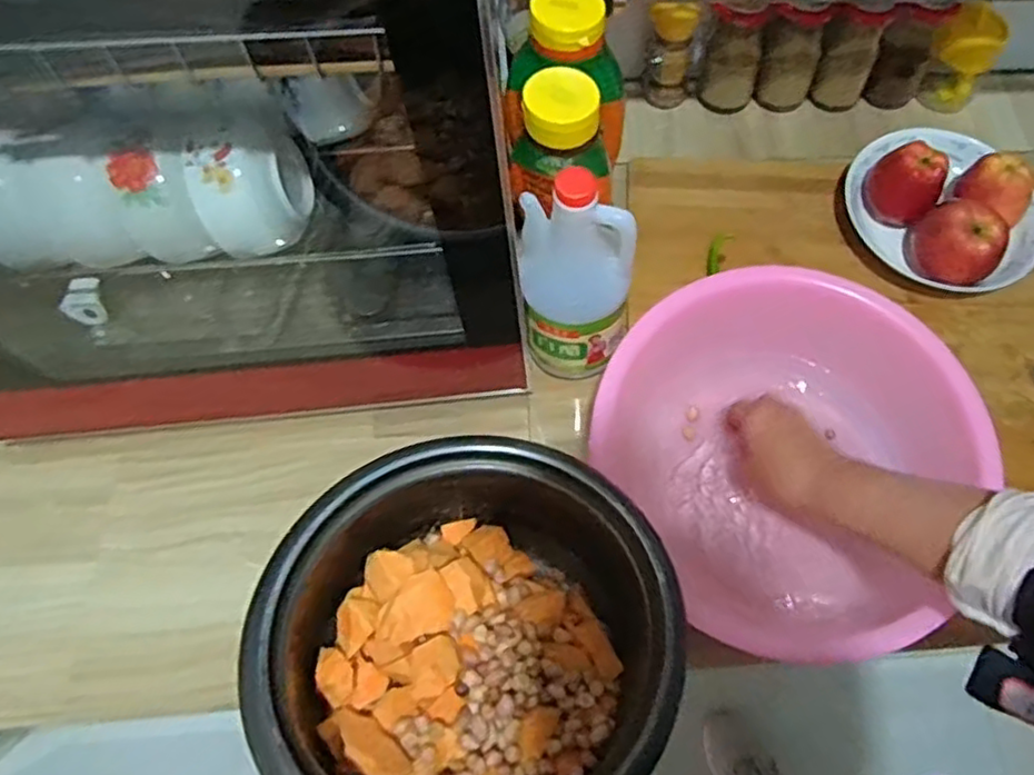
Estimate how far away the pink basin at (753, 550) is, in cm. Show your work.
Edge pixels: (588, 463), (1004, 463)
Physical size ~ 31.0 cm
Size in pixels = 1004 - 588 = 416 px
Focal length ~ 740 px
Distance from the camera = focal length * physical size / size in pixels = 740 * 31.0 / 416 = 55.1 cm
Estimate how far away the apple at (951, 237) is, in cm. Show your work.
Edge pixels: (907, 241), (1009, 241)
Physical size ~ 9.2 cm
Size in pixels = 1009 - 907 = 102 px
Distance from the camera = focal length * physical size / size in pixels = 740 * 9.2 / 102 = 66.7 cm
